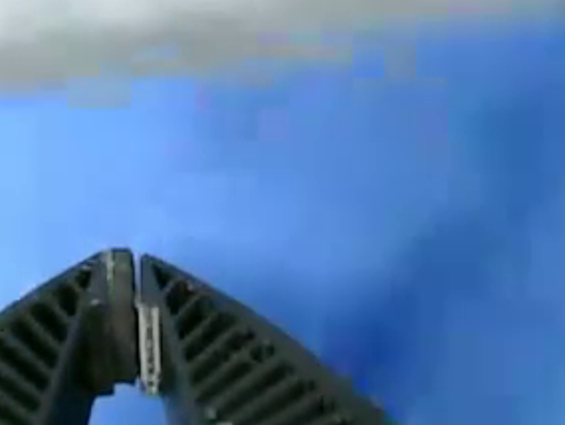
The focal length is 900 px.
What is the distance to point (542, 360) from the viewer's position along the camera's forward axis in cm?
18.5

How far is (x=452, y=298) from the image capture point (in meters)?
0.178

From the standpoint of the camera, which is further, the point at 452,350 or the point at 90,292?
the point at 452,350

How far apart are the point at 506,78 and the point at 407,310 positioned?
0.047 m

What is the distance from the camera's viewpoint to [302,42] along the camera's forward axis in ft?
0.553

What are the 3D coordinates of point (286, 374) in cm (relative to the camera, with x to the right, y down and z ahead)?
(0.0, 1.8, 10.3)

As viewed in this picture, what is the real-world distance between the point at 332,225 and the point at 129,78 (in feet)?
0.153

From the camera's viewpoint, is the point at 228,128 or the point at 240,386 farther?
the point at 228,128

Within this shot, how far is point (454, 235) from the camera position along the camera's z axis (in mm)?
174

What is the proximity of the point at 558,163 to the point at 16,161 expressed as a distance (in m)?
0.098

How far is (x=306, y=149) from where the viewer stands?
0.166 m

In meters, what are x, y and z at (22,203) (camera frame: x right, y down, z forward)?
(-0.048, -0.001, 0.165)

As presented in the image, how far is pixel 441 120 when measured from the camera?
0.166 m

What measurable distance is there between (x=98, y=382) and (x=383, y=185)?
0.072m

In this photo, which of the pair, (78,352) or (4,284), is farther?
(4,284)

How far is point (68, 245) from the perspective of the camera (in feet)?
0.552

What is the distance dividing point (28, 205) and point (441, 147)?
77 mm

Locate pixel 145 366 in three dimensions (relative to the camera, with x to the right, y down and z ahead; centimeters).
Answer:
(-1.8, 2.0, 11.6)

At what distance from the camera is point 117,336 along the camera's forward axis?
0.118 meters

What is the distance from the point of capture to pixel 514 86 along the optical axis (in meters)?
0.164

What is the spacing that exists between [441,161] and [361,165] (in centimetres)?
1.4
